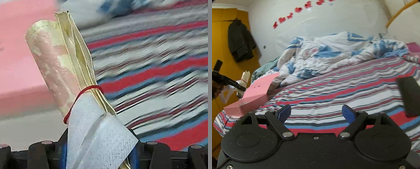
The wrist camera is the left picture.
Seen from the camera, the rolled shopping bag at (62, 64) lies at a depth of 5 in.
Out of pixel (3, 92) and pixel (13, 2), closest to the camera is pixel (3, 92).
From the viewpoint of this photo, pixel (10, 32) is 16 in away.
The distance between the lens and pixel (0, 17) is 17 in.
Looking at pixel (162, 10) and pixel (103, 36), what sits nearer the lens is pixel (103, 36).
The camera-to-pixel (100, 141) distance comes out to 4 in.
